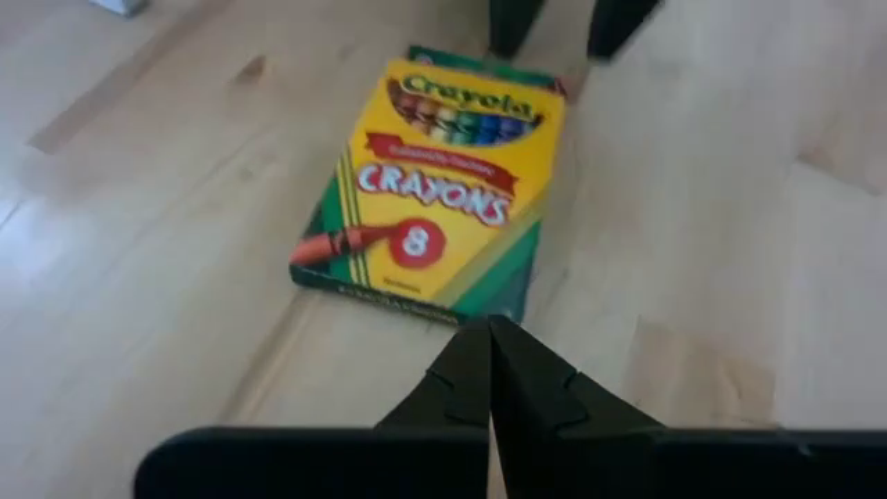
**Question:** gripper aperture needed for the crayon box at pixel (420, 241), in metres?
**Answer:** 0.062

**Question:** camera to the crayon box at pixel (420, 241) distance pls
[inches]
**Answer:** 4.9

